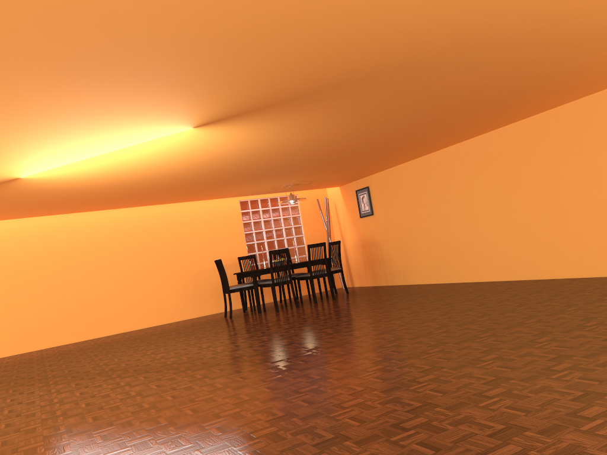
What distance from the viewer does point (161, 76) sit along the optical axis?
2753mm

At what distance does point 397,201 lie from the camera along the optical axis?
25.0 feet

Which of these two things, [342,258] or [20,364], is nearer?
[20,364]

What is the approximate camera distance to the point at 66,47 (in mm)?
2248

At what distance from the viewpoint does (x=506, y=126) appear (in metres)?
5.79

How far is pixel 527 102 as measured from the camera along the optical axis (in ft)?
15.7

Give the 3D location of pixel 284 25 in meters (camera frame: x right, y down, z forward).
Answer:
(-0.09, -0.92, 2.39)

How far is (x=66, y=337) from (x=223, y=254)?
250 centimetres

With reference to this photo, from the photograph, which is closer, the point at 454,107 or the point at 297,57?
the point at 297,57

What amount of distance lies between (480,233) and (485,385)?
434 centimetres

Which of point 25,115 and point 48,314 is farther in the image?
point 48,314

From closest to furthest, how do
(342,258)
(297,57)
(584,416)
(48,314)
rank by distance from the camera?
(584,416)
(297,57)
(48,314)
(342,258)

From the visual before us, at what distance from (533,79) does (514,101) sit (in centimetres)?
64

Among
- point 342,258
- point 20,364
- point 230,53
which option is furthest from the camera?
point 342,258

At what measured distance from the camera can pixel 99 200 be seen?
6.31m

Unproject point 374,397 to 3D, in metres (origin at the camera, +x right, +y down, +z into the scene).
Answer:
(0.32, 0.75, 2.33)

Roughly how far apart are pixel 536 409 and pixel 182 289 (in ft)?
21.7

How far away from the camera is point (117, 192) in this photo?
5980 millimetres

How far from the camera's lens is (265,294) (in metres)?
8.53

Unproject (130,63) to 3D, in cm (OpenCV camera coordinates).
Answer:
(-83, -79, 253)

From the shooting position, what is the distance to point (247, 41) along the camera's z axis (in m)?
2.50

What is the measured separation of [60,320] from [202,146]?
413 centimetres

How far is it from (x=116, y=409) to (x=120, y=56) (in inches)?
73.6
